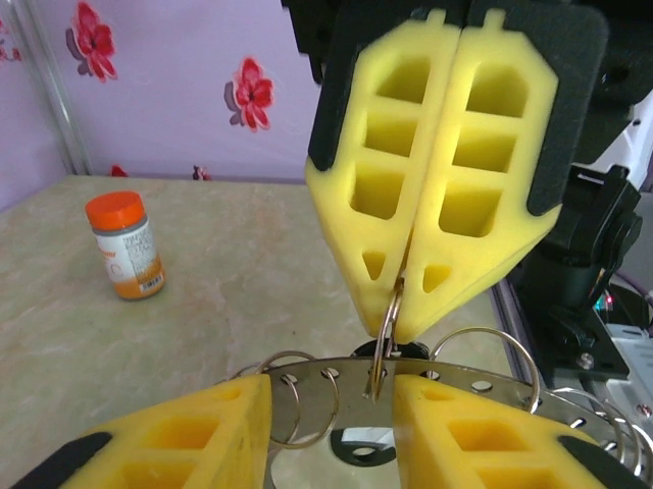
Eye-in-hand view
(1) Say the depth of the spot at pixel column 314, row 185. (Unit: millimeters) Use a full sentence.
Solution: The camera is separated from the spot at pixel column 314, row 185 by 85 millimetres.
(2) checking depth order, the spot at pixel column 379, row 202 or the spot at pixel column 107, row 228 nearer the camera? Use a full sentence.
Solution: Measured from the camera, the closer of the spot at pixel column 379, row 202 and the spot at pixel column 107, row 228 is the spot at pixel column 379, row 202.
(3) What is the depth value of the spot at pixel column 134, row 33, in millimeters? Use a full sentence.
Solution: The estimated depth of the spot at pixel column 134, row 33 from the camera is 645 millimetres.
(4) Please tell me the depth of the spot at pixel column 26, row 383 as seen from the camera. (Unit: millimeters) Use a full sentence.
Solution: The spot at pixel column 26, row 383 has a depth from the camera of 344 millimetres.
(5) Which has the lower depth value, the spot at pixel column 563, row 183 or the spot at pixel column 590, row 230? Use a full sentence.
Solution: Of the two, the spot at pixel column 563, row 183 and the spot at pixel column 590, row 230, the one nearest the camera is the spot at pixel column 563, row 183.
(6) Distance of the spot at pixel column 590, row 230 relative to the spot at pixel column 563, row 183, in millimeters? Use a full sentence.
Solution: From the spot at pixel column 563, row 183 to the spot at pixel column 590, row 230 it is 292 millimetres.
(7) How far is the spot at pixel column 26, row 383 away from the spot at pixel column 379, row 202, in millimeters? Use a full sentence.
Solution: The spot at pixel column 26, row 383 and the spot at pixel column 379, row 202 sit about 394 millimetres from each other.
